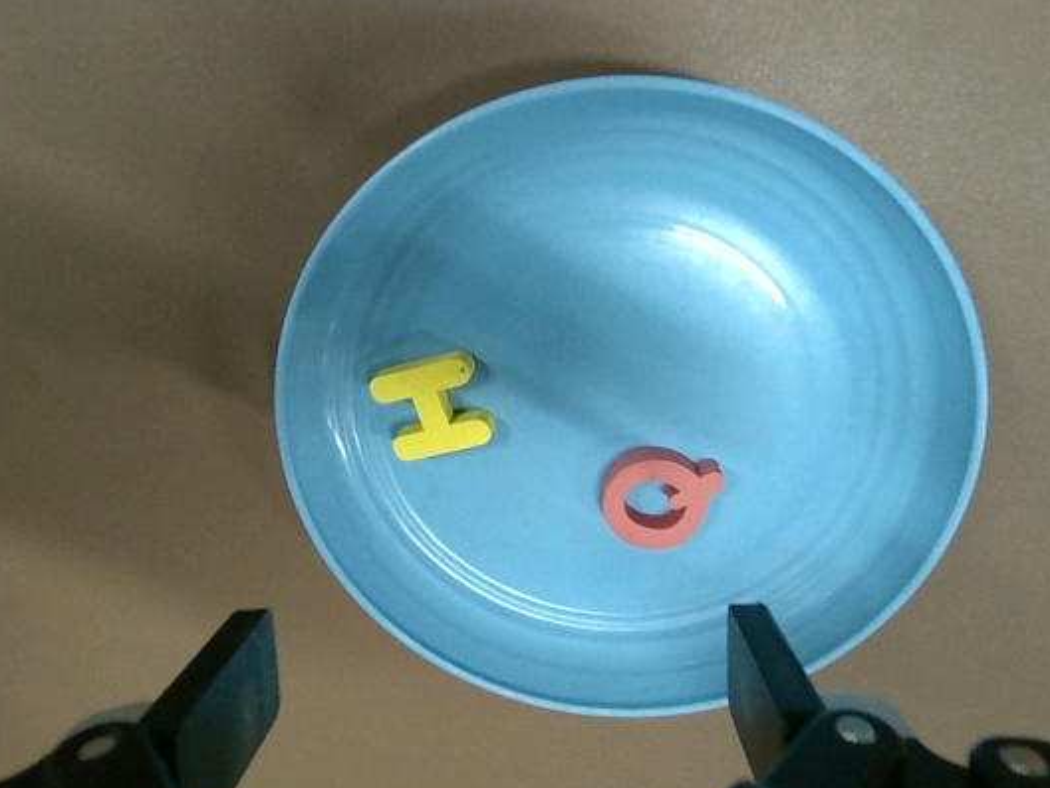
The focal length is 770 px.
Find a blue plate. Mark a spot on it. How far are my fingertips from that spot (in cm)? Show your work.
Where the fingertips would meet: at (503, 616), depth ≈ 16.4 cm
Blue plate: at (806, 255), depth ≈ 21.3 cm
Ahead = object depth − fingertip depth = 21.3 − 16.4 = 4.9 cm
Right of the fingertips ≈ 8.1 cm
Down from the fingertips ≈ -8.2 cm
Straight-line distance = √(ahead² + right² + down²) = √(4.9² + 8.1² + (-8.2)²) = 12.5 cm
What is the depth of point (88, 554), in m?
0.27
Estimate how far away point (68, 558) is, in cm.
27.2
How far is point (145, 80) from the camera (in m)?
0.21
